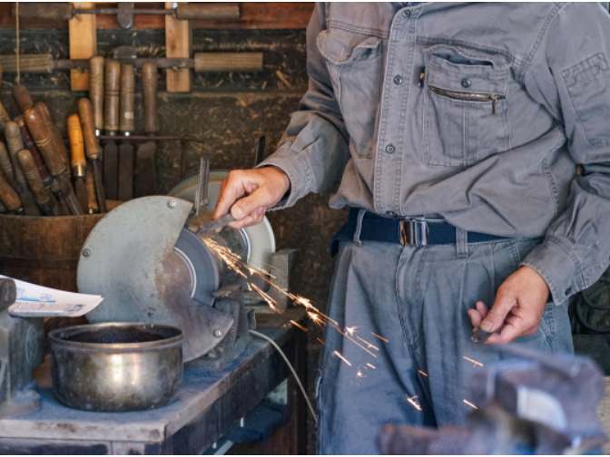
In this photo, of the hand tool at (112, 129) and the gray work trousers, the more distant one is the hand tool.
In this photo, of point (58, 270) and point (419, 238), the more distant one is point (58, 270).
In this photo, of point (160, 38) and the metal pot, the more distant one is point (160, 38).
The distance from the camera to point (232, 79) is two hundred twenty-seven centimetres.
